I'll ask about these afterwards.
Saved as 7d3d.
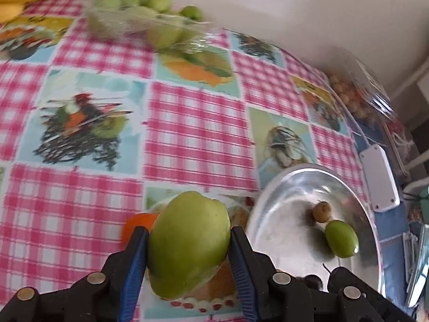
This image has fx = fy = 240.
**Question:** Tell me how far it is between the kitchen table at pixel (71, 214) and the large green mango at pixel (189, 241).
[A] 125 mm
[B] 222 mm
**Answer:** A

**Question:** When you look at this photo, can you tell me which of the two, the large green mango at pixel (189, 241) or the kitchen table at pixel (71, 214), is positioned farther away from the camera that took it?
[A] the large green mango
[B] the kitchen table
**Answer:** B

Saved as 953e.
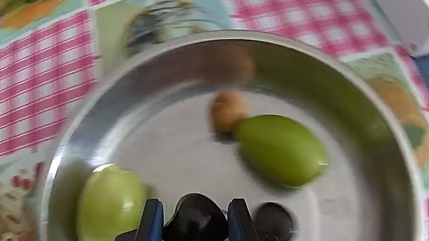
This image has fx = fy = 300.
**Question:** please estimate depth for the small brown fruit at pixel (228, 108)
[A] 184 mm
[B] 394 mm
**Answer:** A

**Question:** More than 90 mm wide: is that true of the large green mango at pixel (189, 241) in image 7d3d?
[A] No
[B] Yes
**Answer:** A

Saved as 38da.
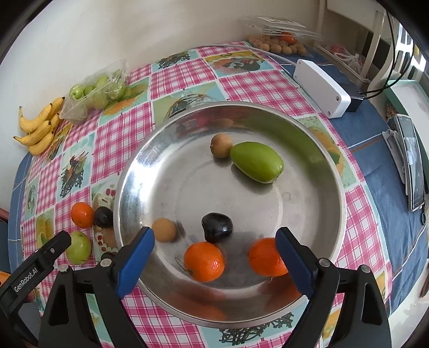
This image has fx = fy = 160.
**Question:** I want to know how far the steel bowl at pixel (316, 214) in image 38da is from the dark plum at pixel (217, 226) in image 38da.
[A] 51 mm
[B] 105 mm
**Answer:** B

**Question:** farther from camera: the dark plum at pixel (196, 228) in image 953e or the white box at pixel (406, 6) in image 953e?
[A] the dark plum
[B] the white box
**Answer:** B

